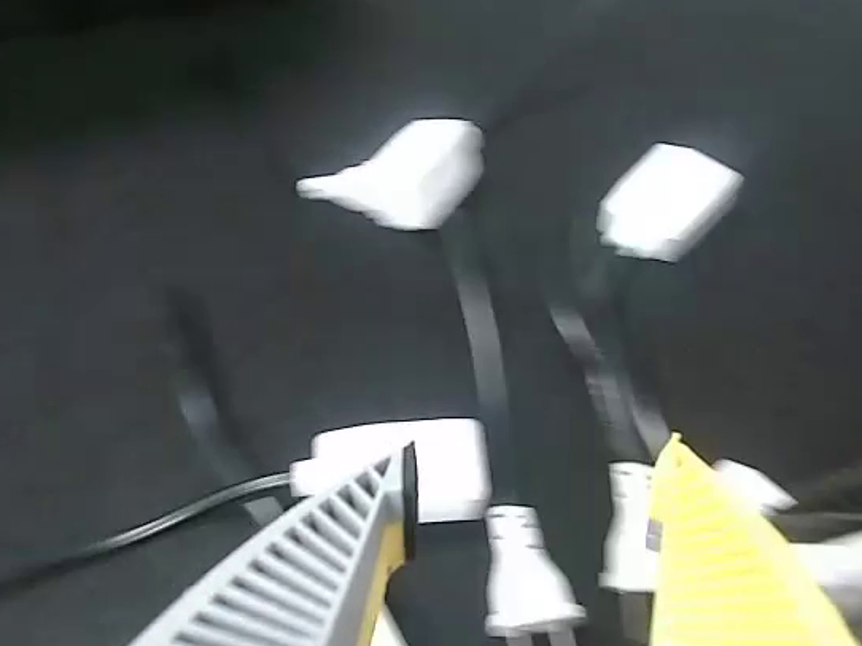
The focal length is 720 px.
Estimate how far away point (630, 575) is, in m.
0.23
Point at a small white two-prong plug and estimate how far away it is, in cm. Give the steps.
Location: (528, 594)
Edge pixels: (487, 593), (573, 594)
Apparent size = sqrt((573 - 487)**2 + (594 - 593)**2) = 86 px
Physical size ~ 2.7 cm
Depth = focal length * physical size / apparent size = 720 * 2.7 / 86 = 22.6 cm
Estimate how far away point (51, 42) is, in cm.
35.9
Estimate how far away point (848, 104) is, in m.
0.34
